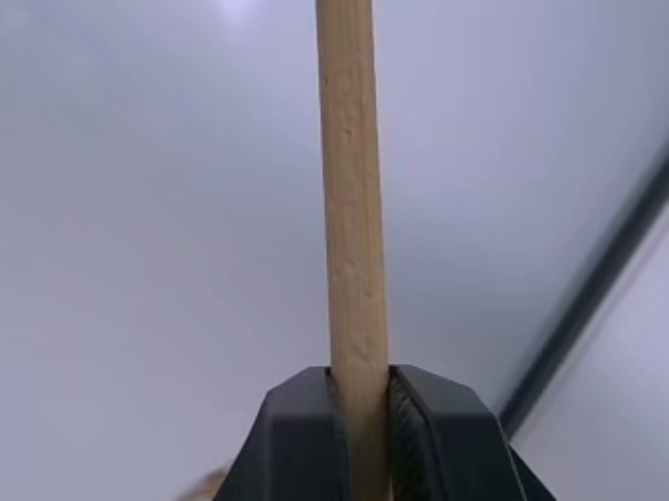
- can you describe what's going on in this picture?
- a dark two-fingered gripper at the bottom is holding a thin piece of light wood that runs up out of the top of the frame. behind it is a blurry, pale bluish-grey surface with a dark diagonal strip on the right. there's also a bit of something tan and out of focus near the bottom left.
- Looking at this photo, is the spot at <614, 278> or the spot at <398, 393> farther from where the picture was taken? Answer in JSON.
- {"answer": "spot at <614, 278>"}
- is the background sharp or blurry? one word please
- blurry
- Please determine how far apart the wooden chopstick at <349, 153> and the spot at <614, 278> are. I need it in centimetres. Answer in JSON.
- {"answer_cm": 97.3}
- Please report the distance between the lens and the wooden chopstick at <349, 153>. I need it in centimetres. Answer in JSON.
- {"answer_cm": 9.9}
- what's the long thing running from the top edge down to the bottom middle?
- a light wooden stick
